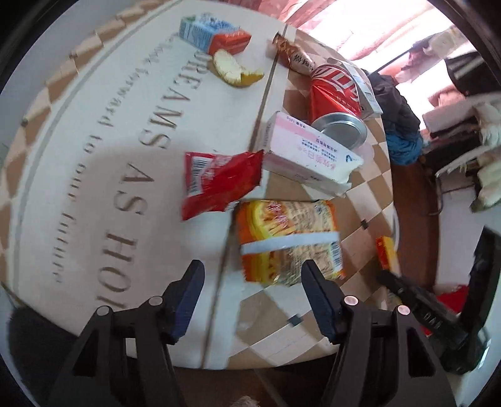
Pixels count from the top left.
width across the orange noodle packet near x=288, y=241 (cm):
7
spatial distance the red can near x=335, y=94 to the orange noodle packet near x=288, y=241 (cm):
17
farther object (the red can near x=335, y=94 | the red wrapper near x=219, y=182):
red can
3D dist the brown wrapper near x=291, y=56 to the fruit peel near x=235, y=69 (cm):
10
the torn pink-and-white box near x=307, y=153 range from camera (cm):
15
